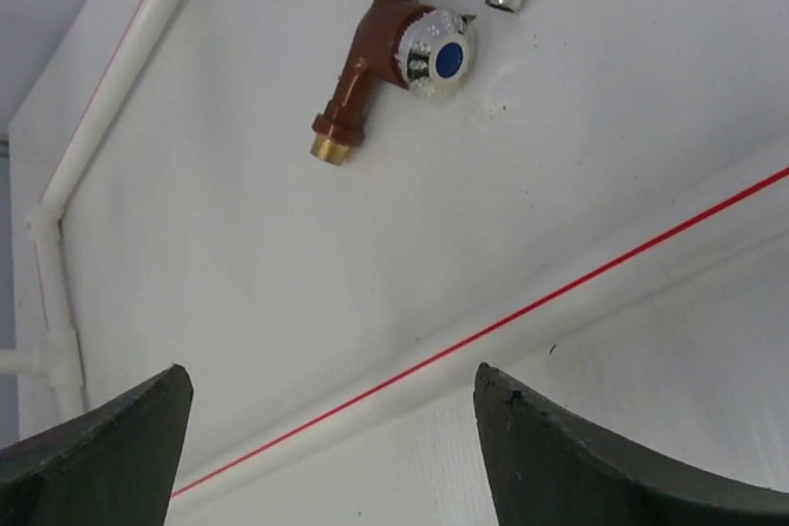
the chrome knob seen at (433, 56) how wide

Around 3.2 centimetres.

How far is it from the chrome knob seen at (433, 56) over to the reddish-brown faucet seen at (375, 53)?

Around 3.5 centimetres.

